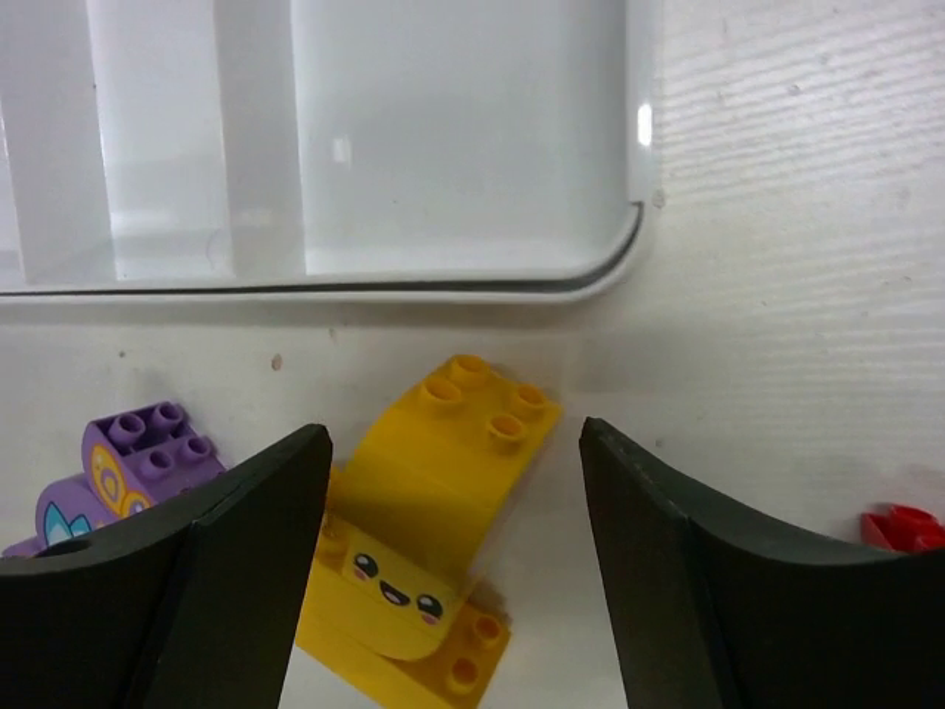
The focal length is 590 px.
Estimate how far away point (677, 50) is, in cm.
14.1
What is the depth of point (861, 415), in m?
0.141
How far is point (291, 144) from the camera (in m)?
0.171
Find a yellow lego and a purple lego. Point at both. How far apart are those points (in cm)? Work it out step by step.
Yellow lego: at (418, 498), depth ≈ 12.7 cm
Purple lego: at (145, 457), depth ≈ 18.6 cm
Gap across the image ≈ 9.4 cm
Depth gap = 18.6 - 12.7 = 5.9 cm
Straight-line distance = √(gap across the image² + depth gap²) = √(9.4² + 5.9²) = 11.1 cm
